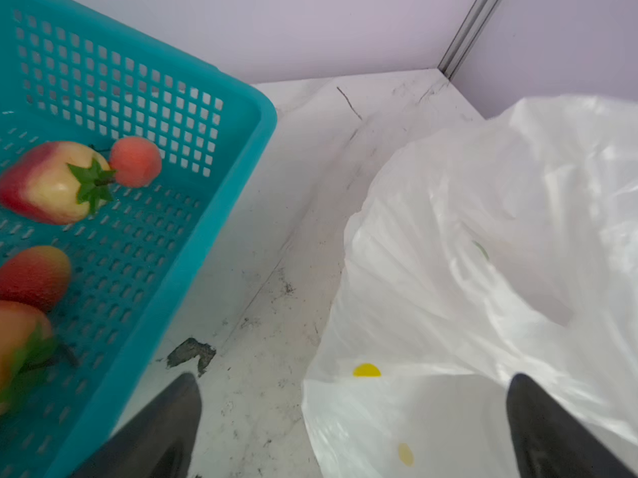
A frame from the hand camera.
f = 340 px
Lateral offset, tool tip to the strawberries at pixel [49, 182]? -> left by 21.5 cm
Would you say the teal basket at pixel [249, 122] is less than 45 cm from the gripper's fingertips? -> yes
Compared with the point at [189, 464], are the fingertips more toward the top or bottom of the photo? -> top
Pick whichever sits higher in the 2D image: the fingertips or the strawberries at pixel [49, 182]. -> the strawberries at pixel [49, 182]
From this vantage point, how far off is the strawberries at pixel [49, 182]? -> 24.0 cm
